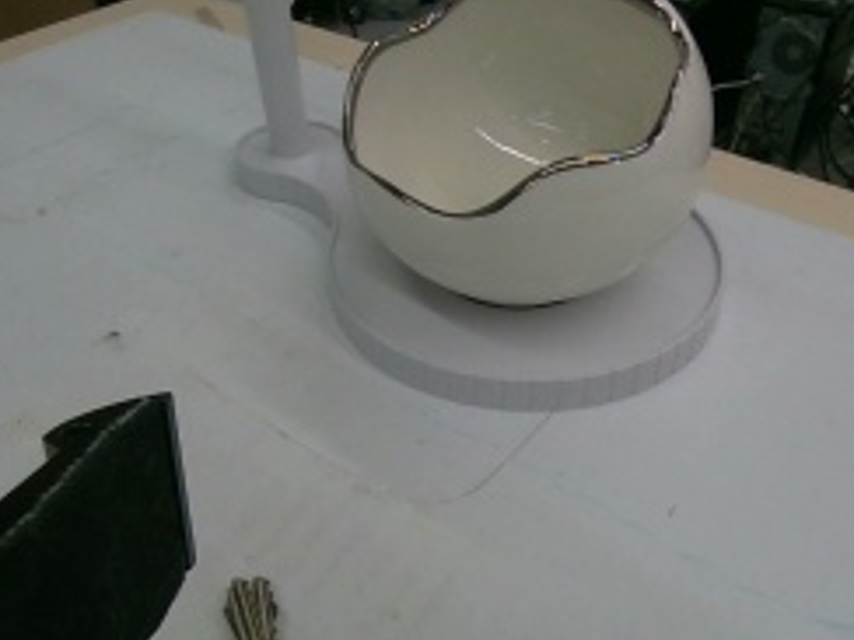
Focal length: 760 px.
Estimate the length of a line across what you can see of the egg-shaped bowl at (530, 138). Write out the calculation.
Real size: about 12.9 cm
Opposite edges: (344, 139), (708, 139)
Size in the image = 708 - 344 = 364 px
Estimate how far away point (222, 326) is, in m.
0.311
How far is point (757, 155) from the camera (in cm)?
166.3
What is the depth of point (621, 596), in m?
0.225
